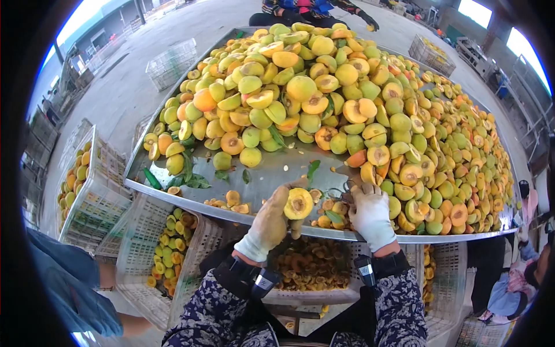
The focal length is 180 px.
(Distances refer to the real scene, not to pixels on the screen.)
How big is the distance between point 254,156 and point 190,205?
0.20 meters

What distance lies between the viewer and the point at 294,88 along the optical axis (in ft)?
1.21

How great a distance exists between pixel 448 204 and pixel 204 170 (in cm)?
76.4

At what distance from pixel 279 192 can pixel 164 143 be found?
0.42 meters

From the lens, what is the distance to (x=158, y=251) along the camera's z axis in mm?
631

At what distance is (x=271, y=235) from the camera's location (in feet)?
0.91

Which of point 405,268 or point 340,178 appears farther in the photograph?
point 340,178

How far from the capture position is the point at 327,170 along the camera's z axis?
0.47 metres

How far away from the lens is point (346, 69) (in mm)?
384

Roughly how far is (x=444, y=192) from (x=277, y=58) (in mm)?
636

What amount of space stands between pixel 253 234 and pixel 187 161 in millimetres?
325

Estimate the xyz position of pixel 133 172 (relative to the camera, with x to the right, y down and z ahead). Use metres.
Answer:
(-0.550, -0.011, 0.433)

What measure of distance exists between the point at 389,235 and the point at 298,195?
0.653ft

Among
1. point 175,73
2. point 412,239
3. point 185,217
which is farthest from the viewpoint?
point 175,73

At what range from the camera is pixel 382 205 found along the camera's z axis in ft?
1.10

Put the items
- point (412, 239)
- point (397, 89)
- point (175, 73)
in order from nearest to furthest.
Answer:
point (412, 239), point (397, 89), point (175, 73)

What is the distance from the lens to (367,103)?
387 mm

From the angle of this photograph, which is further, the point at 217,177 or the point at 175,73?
the point at 175,73

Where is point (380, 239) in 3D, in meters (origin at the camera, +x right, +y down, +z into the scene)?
(0.168, 0.120, 0.293)

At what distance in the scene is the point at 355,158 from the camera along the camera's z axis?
0.44m

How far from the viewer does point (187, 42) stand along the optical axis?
4.111ft

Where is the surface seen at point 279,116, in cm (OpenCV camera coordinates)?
(-2.8, -13.8, 39.8)

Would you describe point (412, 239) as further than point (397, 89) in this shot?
No
